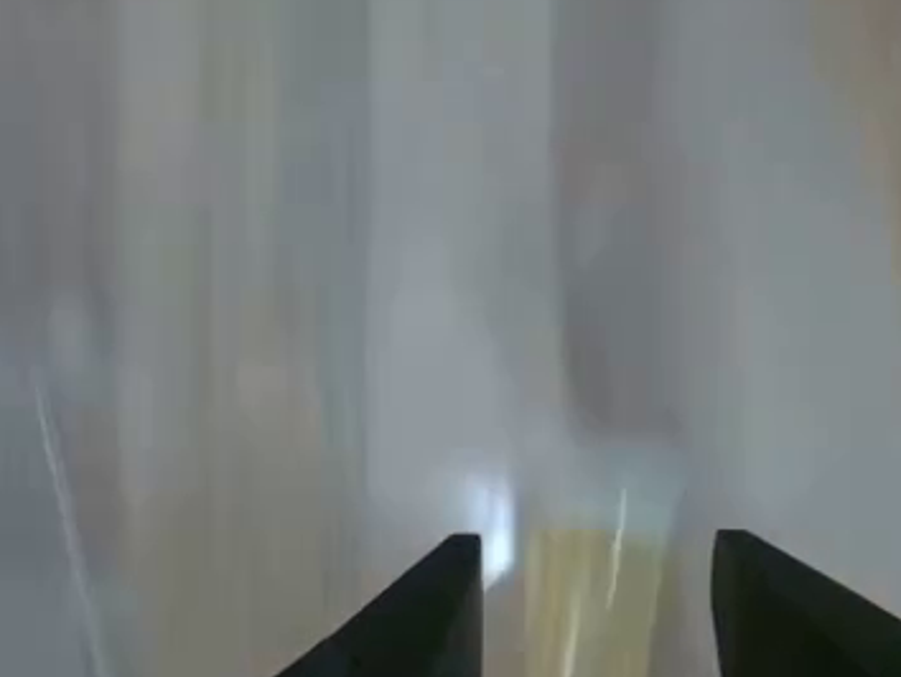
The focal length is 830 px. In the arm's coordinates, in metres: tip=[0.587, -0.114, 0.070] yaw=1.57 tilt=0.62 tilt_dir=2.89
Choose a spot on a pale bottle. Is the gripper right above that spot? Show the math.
Pale bottle: pixel (586, 645)
Spot straight below the gripper: (484, 585)
Error right in the picture ≈ 0.022 m
Error up in the picture ≈ -0.012 m
Picture right, in the arm's axes = (cos(yaw), sin(yaw)) = (cos(1.57), sin(1.57)) = (0.001, 1.000)
Picture up, in the arm's axes = (-sin(yaw), cos(yaw)) = (-1.000, 0.001)
Move = error right * picture right + error up * picture up = 0.022 * (0.001, 1.000) + (-0.012) * (-1.000, 0.001) = (0.012, 0.022) m
Goal = tip + move = (0.587, -0.114) + (0.012, 0.022) = (0.599, -0.092) m
Length of the move = sqrt(0.012^2 + 0.022^2) = 0.025 m
Lined up (within 0.02 m)? 0.025 >= 0.02, so no
